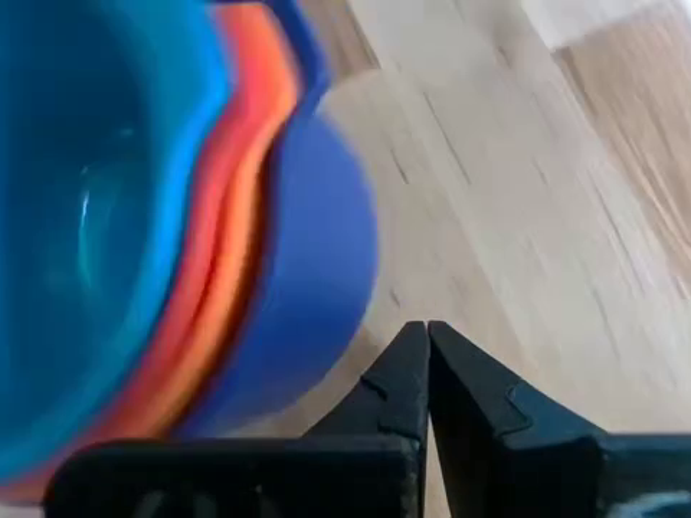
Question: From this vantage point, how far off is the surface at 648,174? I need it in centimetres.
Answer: 11.6 cm

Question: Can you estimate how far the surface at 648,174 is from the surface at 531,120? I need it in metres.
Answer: 0.034 m

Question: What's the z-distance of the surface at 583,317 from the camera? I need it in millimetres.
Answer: 113 mm

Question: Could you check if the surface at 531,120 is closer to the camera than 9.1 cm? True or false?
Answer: False

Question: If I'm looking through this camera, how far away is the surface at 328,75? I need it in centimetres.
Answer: 13.9 cm

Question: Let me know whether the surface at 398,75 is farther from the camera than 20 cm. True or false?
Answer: False

